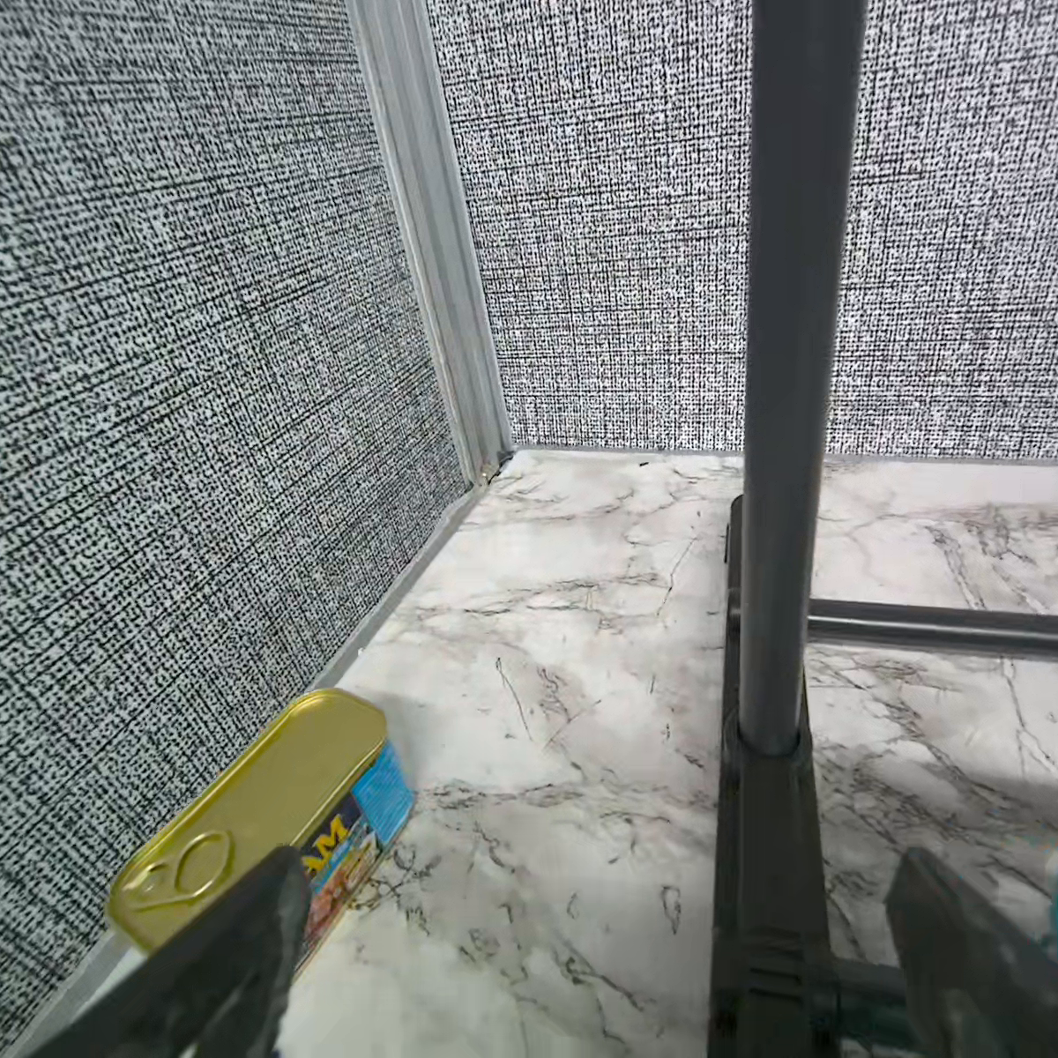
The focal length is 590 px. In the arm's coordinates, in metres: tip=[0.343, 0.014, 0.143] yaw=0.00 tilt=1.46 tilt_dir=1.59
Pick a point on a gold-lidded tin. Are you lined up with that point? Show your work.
Gold-lidded tin: at (262, 823)
Going straight down, the gripper lands: below the picture
Offset right in the picture ≈ -0.124 m
Offset up in the picture ≈ 0.070 m
Picture right, in the arm's axes = (cos(yaw), sin(yaw)) = (cos(0.00), sin(0.00)) = (1.000, 0.000)
Picture up, in the arm's axes = (-sin(yaw), cos(yaw)) = (0.000, 1.000)
Move = offset right × picture right + offset up × picture up = -0.124 × (1.000, 0.000) + 0.070 × (0.000, 1.000) = (-0.124, 0.070) m
Goal = tip + move = (0.343, 0.014) + (-0.124, 0.070) = (0.219, 0.084) m
Distance to move = √((-0.124)² + 0.070²) = 0.142 m
Lined up (within 0.02 m)? 0.142 ≥ 0.02, so no
